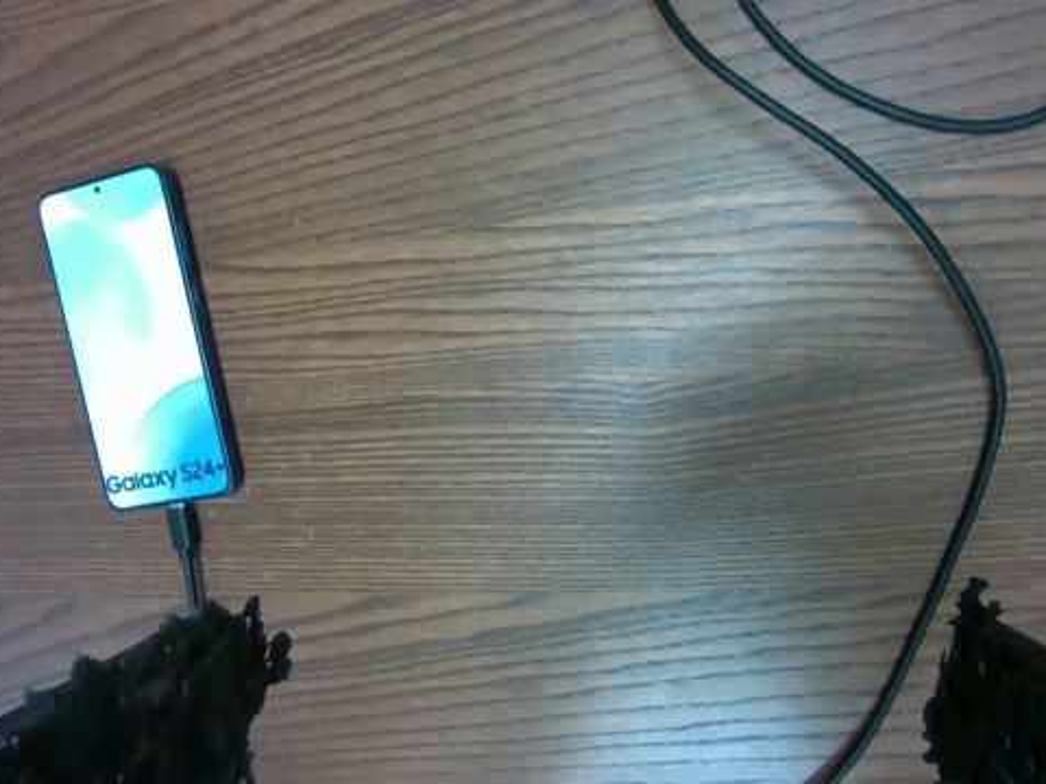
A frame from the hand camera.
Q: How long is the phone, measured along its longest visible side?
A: close to 15.7 centimetres
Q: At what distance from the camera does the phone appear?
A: Roughly 33.2 centimetres.
